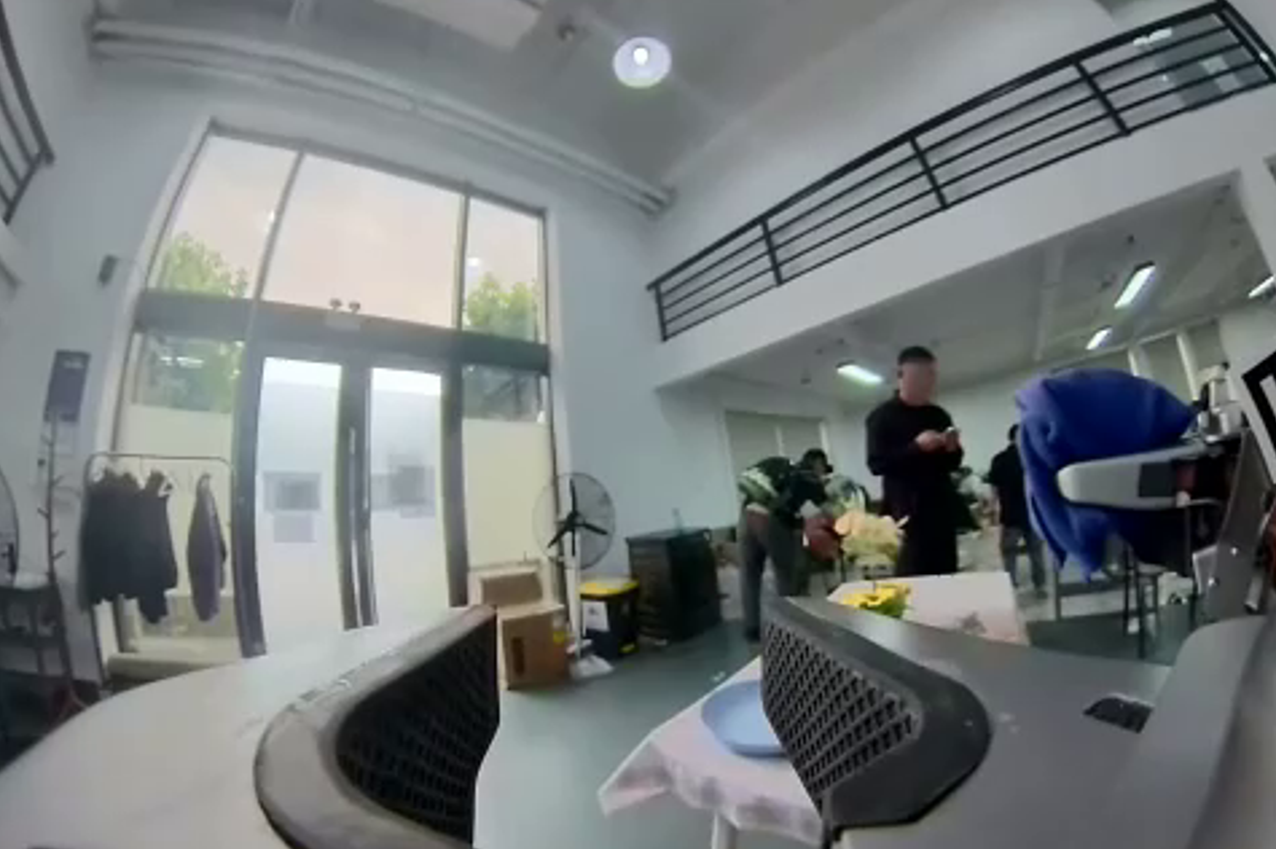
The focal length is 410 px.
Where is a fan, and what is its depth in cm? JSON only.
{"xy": [578, 538], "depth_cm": 318.6}
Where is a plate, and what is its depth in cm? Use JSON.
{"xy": [734, 713], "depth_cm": 63.3}
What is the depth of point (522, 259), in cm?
409.9
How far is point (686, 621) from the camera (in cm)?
300.5
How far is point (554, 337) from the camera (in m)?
3.890
